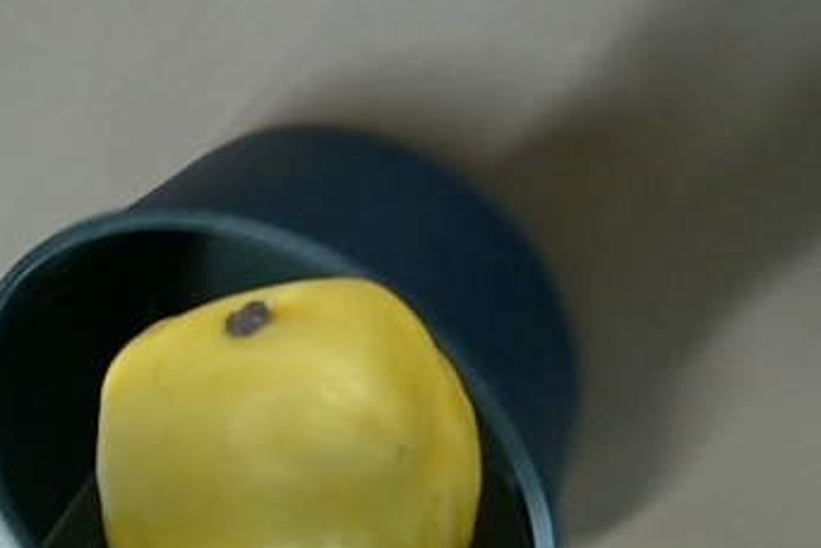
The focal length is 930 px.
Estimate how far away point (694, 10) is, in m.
0.243
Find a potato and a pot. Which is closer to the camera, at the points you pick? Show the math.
Potato: pixel (289, 513), depth ~ 12.4 cm
Pot: pixel (385, 224), depth ~ 23.8 cm
Comparison: 12.4 < 23.8
Closer: potato
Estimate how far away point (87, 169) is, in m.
0.337
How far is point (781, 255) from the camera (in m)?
0.257
